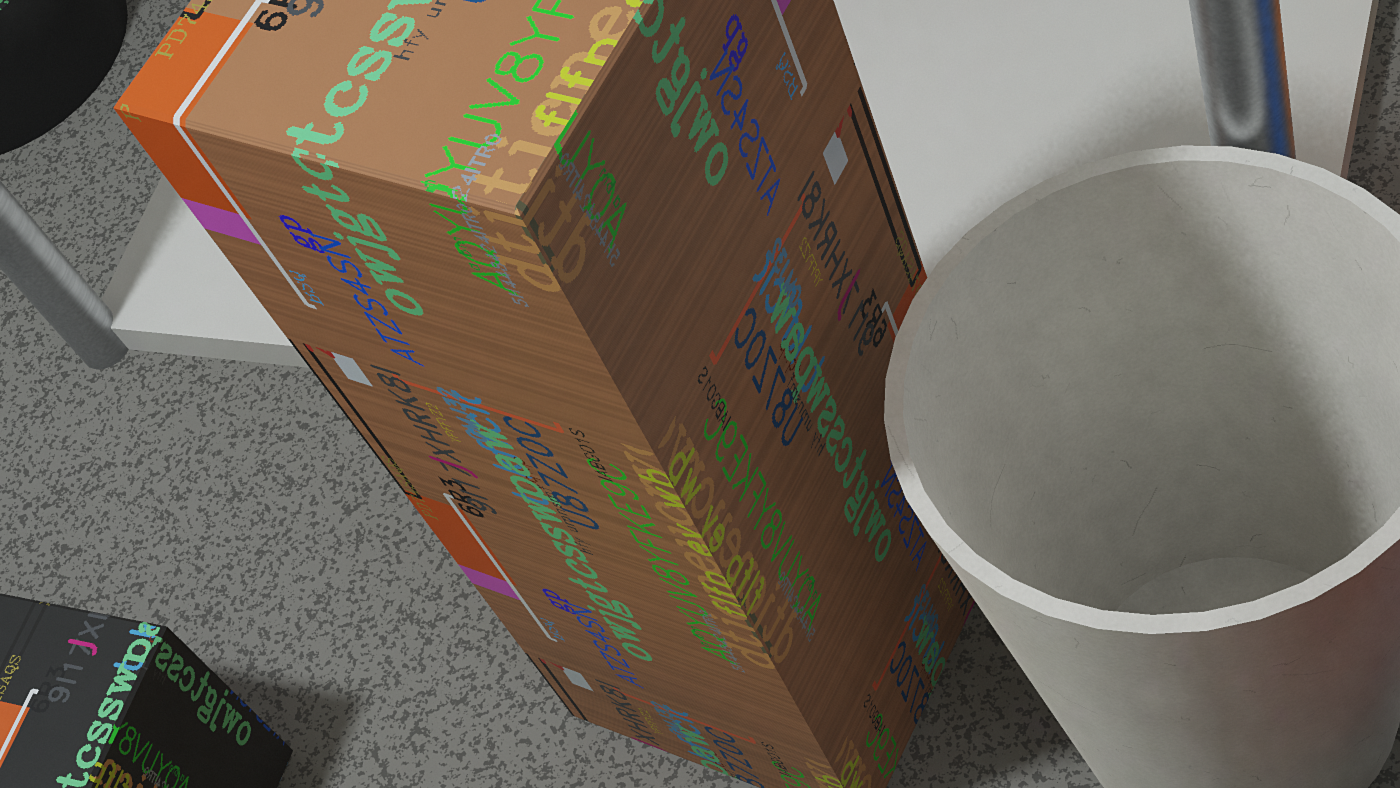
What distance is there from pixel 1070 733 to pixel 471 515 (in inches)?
4.38

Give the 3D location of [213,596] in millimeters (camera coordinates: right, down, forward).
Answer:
(-110, 46, 511)

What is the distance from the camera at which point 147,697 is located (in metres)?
0.433

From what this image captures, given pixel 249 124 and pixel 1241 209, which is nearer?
pixel 249 124

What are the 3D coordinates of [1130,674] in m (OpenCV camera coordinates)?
(0.064, 0.042, 0.337)

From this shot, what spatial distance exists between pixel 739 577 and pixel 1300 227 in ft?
0.347

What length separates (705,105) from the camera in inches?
12.27

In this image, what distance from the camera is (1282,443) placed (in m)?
0.409

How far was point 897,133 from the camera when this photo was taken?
517mm

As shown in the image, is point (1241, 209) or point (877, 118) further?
point (877, 118)

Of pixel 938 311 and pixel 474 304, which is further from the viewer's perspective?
pixel 938 311

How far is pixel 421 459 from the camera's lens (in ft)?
1.231

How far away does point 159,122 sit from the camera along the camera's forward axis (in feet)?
1.009

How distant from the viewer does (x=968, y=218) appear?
19.61 inches

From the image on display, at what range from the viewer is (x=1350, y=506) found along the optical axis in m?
0.407

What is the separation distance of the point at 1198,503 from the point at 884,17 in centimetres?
16.2

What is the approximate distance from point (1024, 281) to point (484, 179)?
123 mm
